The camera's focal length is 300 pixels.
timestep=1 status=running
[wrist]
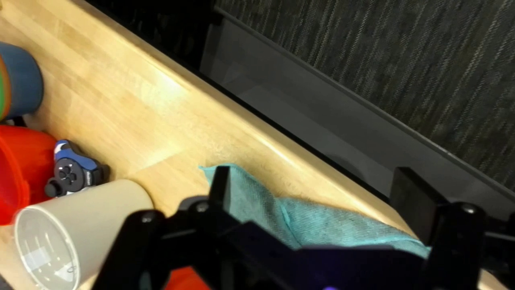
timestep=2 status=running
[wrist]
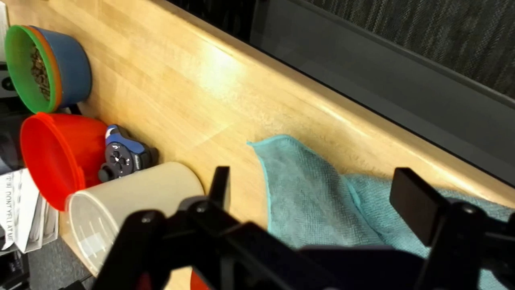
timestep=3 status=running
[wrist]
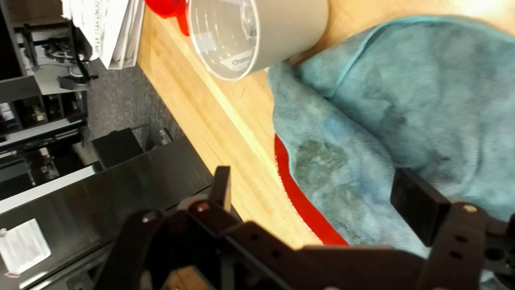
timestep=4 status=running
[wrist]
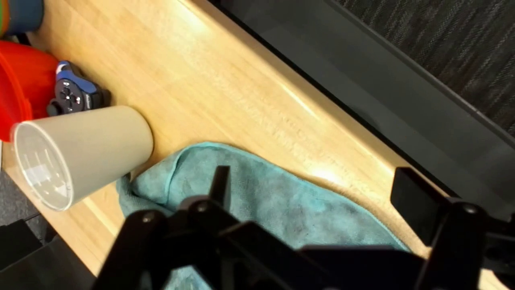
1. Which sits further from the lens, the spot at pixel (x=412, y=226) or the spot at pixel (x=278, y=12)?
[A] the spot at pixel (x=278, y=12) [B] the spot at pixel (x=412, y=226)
A
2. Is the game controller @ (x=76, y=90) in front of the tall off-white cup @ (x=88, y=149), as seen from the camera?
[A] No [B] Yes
A
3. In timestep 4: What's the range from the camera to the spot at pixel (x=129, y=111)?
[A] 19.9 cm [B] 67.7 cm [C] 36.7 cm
C
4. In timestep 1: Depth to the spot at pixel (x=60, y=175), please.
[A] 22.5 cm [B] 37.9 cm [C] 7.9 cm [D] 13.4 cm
B
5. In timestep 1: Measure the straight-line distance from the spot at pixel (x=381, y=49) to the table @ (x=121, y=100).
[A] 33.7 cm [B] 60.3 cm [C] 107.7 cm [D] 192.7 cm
C
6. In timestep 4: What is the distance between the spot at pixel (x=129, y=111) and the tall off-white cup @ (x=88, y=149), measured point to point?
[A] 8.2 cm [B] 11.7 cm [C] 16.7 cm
A
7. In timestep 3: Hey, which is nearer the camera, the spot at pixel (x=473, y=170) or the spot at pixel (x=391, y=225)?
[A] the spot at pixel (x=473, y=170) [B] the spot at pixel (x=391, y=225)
A
